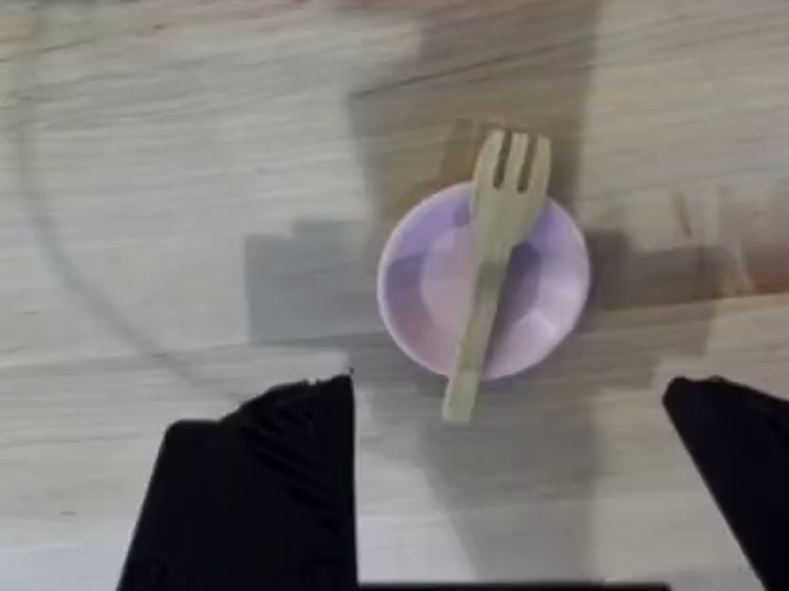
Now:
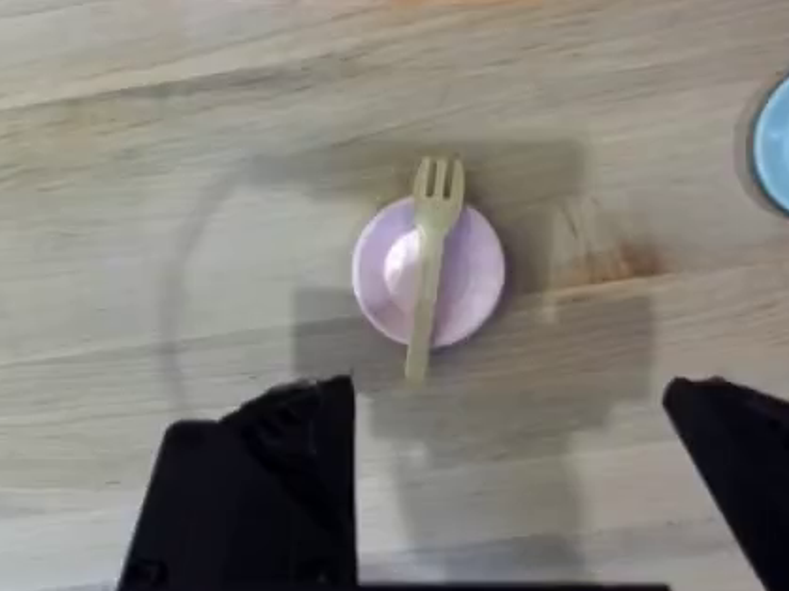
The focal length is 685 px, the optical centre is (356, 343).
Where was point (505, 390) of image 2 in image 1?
[565, 424]
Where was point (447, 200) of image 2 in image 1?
[522, 192]
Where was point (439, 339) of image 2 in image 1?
[492, 371]
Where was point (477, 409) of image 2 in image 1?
[527, 444]
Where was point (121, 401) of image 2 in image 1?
[68, 425]
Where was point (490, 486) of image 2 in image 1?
[533, 526]
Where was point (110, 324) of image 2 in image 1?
[43, 332]
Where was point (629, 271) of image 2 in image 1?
[752, 286]
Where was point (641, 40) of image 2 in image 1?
out of view
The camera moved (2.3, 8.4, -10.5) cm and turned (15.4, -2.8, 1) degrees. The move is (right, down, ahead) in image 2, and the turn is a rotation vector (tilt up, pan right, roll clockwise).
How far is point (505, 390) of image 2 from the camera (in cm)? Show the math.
Match in image 1: (565, 424)
Lens distortion: small
With the camera's turn undone = (565, 424) rotated by (-15.4, 2.8, -1) degrees = (622, 621)
Parallax in y = 621 - 390 = 231 px
Pixels from centre = 621 - 343 = 278 px
Depth = (focal length · move down - pixels from centre · move ahead) / parallax = (685 · 8.4 - 278 · (-10.5)) / 231 = (5754 - (-2919)) / 231 = 8673 / 231 = 37.5 cm
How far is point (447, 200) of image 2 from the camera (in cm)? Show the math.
Match in image 1: (522, 192)
Lens distortion: small
With the camera's turn undone = (522, 192) rotated by (-15.4, 2.8, -1) degrees = (553, 375)
Parallax in y = 375 - 200 = 175 px
Pixels from centre = 375 - 343 = 32 px
Depth = (focal length · move down - pixels from centre · move ahead) / parallax = (685 · 8.4 - 32 · (-10.5)) / 175 = (5754 - (-336)) / 175 = 6090 / 175 = 34.8 cm
